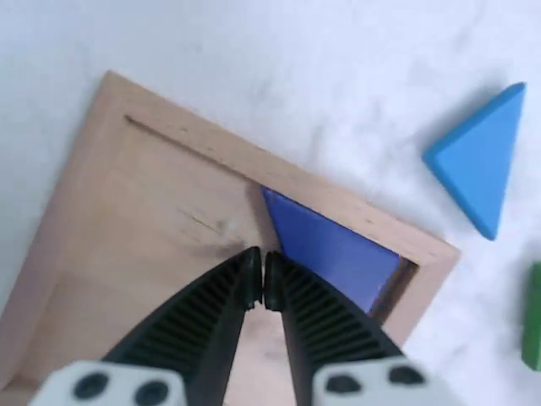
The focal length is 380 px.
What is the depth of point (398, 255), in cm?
12.1
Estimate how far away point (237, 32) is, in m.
0.113
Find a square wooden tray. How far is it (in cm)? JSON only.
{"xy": [160, 178], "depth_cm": 11.9}
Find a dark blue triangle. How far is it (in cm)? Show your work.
Pixel: (330, 249)
Edges: (273, 221), (385, 285)
Apparent size = sqrt((385 - 273)^2 + (285 - 221)^2) = 129 px
True size ≈ 4.2 cm
Distance from the camera = focal length * true size / apparent size = 380 * 4.2 / 129 = 12.4 cm
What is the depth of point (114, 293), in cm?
12.6
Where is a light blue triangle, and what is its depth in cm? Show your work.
Pixel: (479, 165)
Edges: (429, 146), (511, 162)
Apparent size = sqrt((511 - 429)^2 + (162 - 146)^2) = 84 px
True size ≈ 2.3 cm
Distance from the camera = focal length * true size / apparent size = 380 * 2.3 / 84 = 10.4 cm
